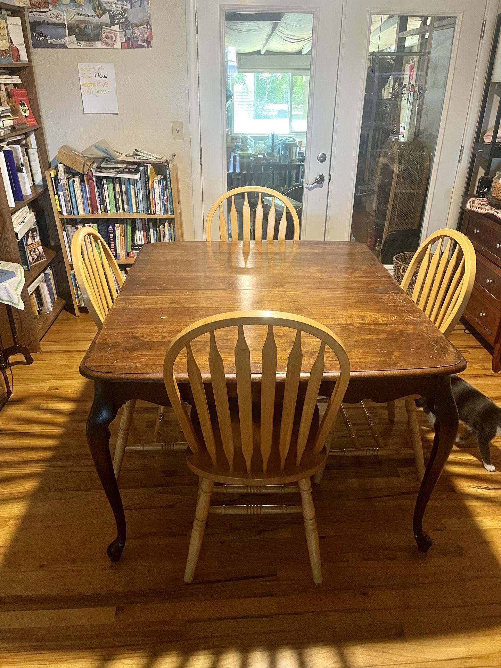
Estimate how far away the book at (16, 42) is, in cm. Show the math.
Edges: (13, 16), (21, 62)
True size ~ 25.7 cm
Apparent size = sqrt((21 - 13)**2 + (62 - 16)**2) = 47 px
Focal length ~ 470 px
Distance = focal length * true size / apparent size = 470 * 25.7 / 47 = 257.0 cm
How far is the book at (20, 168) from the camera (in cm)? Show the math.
Edges: (15, 144), (29, 194)
True size ~ 29.8 cm
Apparent size = sqrt((29 - 15)**2 + (194 - 144)**2) = 52 px
Distance = focal length * true size / apparent size = 470 * 29.8 / 52 = 269.3 cm
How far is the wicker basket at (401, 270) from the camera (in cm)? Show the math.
Edges: (408, 251), (409, 296)
True size ~ 30.4 cm
Apparent size = sqrt((409 - 408)**2 + (296 - 251)**2) = 45 px
Distance = focal length * true size / apparent size = 470 * 30.4 / 45 = 317.5 cm
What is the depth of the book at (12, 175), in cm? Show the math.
Edges: (7, 148), (19, 201)
True size ~ 29.4 cm
Apparent size = sqrt((19 - 7)**2 + (201 - 148)**2) = 54 px
Distance = focal length * true size / apparent size = 470 * 29.4 / 54 = 255.9 cm
